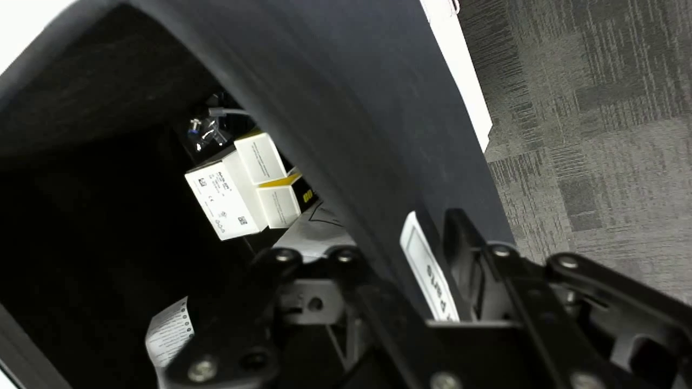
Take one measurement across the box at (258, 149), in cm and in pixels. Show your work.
Actual size ≈ 5.1 cm
Opposite edges: (249, 133), (275, 180)
Apparent size = √((275 − 249)² + (180 − 133)²) = 54 px
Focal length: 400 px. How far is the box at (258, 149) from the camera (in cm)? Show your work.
Distance = focal length × actual size ÷ apparent size = 400 × 5.1 ÷ 54 = 37.8 cm
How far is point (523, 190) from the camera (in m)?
1.382
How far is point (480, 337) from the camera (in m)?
0.092
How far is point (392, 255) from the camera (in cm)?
13.6
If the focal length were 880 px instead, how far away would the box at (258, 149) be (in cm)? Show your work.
Distance = focal length × actual size ÷ apparent size = 880 × 5.1 ÷ 54 = 83.1 cm
